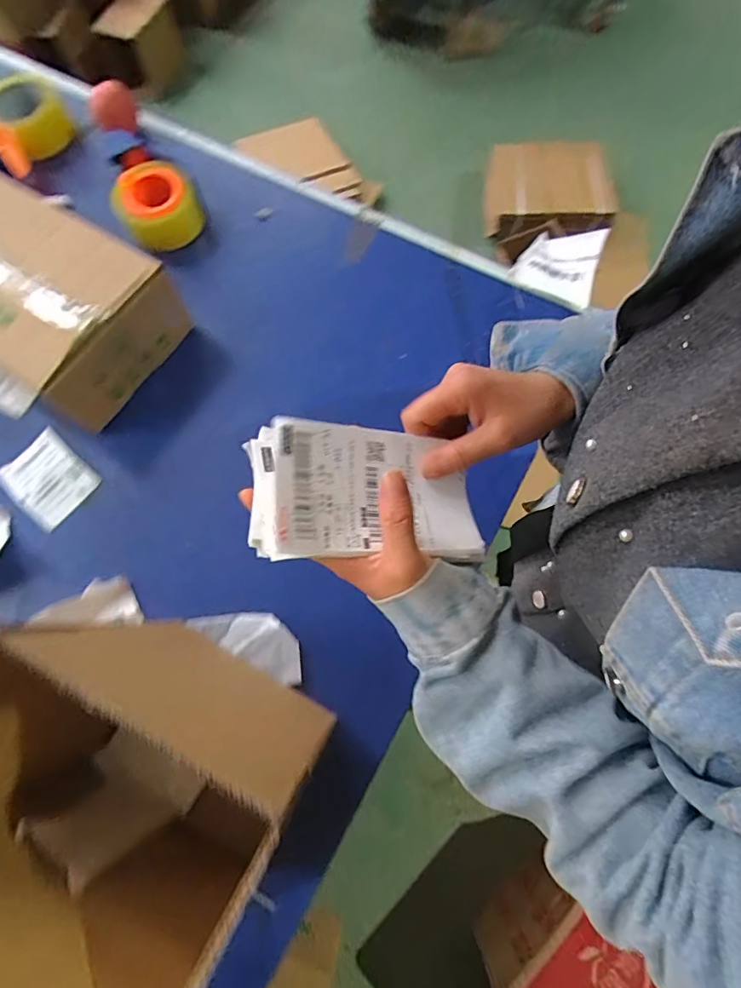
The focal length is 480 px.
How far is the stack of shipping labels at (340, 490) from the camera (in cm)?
29.4
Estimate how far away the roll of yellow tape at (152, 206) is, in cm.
66.0
